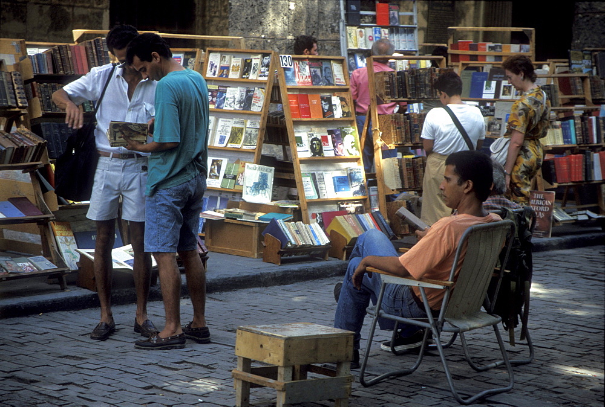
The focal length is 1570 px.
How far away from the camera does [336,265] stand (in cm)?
1546

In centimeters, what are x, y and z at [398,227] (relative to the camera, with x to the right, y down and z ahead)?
(105, 27, 1725)

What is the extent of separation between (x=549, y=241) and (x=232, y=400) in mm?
11458

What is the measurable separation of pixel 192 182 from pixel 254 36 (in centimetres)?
1234

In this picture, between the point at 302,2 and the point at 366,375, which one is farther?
the point at 302,2

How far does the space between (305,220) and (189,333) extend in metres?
6.06

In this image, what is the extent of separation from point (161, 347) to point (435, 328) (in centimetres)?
217

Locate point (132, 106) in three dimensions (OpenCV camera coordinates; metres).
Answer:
(-1.11, -0.64, 10.31)

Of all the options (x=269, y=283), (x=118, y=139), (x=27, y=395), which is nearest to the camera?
(x=27, y=395)

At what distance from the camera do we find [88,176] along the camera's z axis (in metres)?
10.5

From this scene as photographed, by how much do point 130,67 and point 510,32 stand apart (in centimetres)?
2436

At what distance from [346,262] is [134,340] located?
570 centimetres

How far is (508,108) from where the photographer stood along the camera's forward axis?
20406 millimetres

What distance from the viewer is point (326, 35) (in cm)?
2312

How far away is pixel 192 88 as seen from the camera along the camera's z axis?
9.70 metres

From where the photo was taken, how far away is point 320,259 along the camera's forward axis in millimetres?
15867

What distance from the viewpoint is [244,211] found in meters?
15.7

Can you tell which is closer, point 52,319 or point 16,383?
point 16,383

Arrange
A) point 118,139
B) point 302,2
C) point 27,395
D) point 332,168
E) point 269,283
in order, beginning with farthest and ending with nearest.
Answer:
point 302,2 > point 332,168 > point 269,283 > point 118,139 > point 27,395

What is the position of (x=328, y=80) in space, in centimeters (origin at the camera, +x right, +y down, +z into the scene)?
(28, -134, 1705)

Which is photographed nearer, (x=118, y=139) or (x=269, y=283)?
(x=118, y=139)

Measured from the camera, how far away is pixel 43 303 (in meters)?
11.5

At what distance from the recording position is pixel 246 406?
25.3 ft
